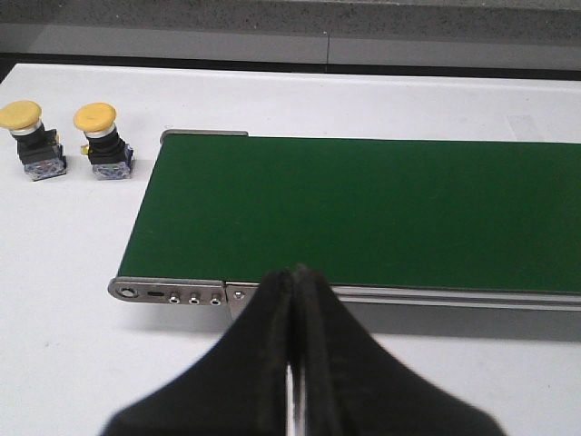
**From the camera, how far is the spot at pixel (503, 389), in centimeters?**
Approx. 32.3 cm.

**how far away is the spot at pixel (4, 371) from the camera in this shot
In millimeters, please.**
Approx. 332 mm.

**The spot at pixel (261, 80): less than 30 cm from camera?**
No.

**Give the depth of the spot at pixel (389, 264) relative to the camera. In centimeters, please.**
Approx. 31.4 cm.

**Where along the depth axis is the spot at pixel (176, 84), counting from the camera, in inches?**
Approx. 22.4 in.

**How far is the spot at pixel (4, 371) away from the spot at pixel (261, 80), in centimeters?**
Approx. 40.8 cm.

